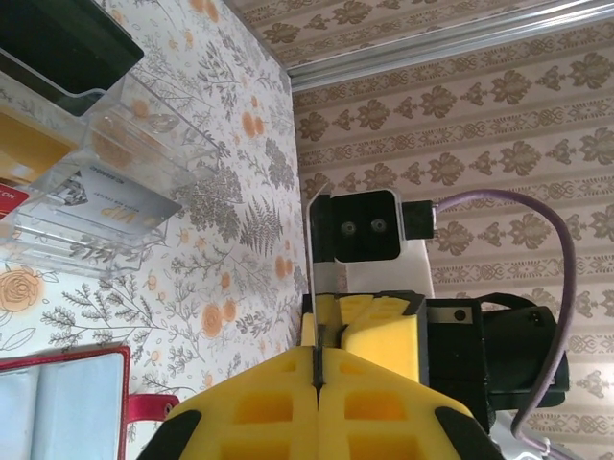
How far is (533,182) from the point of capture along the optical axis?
2.291ft

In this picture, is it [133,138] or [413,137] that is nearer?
[133,138]

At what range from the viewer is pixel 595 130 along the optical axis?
2.198 feet

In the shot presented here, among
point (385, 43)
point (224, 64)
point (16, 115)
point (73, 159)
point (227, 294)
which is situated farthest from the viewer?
point (385, 43)

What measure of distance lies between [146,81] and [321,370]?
1.251 ft

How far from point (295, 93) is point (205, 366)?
0.66 m

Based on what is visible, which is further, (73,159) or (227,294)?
(227,294)

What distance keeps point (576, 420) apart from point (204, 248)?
69.9 cm

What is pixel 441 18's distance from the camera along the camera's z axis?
0.70 meters

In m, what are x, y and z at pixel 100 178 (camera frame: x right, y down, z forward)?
(-0.131, -0.032, 0.231)

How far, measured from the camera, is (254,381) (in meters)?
0.07

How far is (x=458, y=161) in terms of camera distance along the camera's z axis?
0.75m

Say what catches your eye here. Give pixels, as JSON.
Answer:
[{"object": "clear tray", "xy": [144, 125]}]

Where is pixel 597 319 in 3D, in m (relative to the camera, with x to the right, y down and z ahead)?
(0.504, 0.156, 0.650)

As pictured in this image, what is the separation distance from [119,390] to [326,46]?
0.71 metres

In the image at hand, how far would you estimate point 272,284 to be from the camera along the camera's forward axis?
0.60 m

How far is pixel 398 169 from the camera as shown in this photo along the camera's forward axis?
784 millimetres

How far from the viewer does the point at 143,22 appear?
1.231ft
